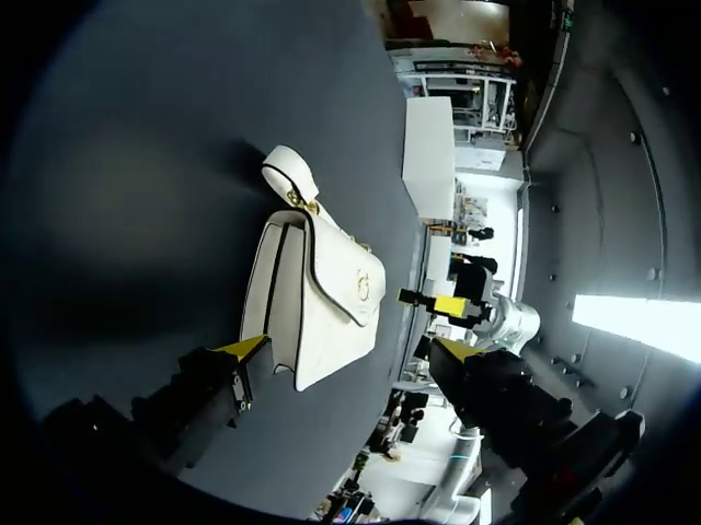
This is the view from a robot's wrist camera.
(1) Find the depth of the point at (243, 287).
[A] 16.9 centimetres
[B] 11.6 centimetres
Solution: A
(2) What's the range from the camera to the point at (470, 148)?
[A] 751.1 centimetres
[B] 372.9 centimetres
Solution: B
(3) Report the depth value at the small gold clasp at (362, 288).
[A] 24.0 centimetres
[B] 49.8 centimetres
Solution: A
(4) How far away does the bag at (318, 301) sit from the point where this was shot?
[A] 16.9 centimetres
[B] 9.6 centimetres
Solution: A
